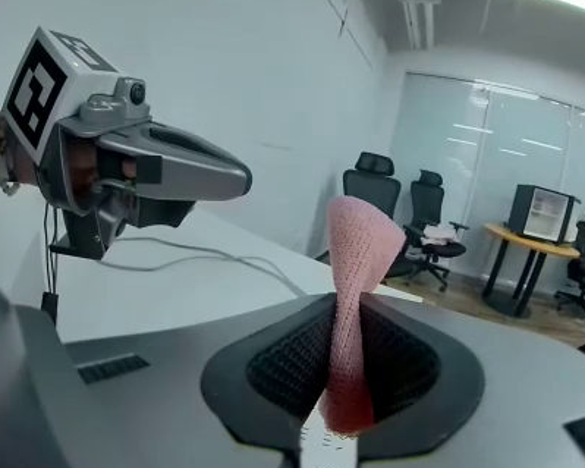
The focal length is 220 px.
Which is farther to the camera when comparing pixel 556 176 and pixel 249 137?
pixel 556 176

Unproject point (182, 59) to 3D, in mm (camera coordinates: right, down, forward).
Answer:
(-441, -594, 660)

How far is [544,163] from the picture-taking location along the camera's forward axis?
4.436 ft

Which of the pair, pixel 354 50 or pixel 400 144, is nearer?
pixel 354 50

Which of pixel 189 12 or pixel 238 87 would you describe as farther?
pixel 238 87

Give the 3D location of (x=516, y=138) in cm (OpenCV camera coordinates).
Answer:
(239.3, -95.9, 148.0)

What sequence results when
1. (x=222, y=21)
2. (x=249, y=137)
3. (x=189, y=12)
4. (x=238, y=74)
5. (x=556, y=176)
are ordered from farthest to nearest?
(x=556, y=176) > (x=249, y=137) > (x=238, y=74) > (x=222, y=21) > (x=189, y=12)

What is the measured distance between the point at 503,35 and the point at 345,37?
2.092 metres

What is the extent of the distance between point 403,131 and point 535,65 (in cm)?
186.9

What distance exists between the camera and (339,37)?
124.3cm

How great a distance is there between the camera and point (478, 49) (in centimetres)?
139.8

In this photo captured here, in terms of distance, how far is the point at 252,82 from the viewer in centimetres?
93.5

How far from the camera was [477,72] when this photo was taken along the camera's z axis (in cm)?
151.1

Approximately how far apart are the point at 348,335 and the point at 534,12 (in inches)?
140.27

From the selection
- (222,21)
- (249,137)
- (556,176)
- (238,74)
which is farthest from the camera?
(556,176)

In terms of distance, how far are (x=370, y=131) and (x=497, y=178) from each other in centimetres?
160.6

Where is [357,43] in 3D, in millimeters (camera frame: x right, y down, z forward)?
(470, -1642, 1444)

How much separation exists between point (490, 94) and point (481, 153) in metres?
0.722

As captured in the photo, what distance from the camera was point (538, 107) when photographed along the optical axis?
47.87 inches

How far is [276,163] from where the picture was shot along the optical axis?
1.282 m

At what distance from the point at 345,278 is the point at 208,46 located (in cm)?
101.3

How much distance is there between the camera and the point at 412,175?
2278 mm

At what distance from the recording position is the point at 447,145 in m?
1.961
